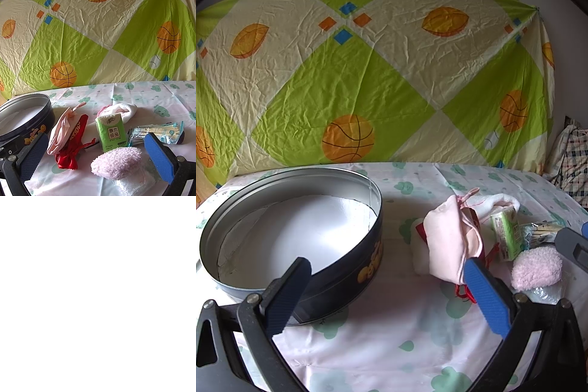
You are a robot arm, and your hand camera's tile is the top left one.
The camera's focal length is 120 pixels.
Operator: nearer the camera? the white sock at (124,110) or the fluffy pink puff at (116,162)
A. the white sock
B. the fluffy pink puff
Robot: B.
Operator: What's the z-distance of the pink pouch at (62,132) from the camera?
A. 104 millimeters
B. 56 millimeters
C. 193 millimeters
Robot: C.
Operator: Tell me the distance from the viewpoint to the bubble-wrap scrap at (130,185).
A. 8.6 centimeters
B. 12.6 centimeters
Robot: B.
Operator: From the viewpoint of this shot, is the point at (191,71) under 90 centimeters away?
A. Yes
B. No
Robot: A.
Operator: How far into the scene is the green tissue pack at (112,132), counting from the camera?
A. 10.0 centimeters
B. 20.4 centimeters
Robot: B.
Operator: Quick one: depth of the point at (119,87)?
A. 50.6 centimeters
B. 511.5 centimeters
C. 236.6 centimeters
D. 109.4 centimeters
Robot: A.
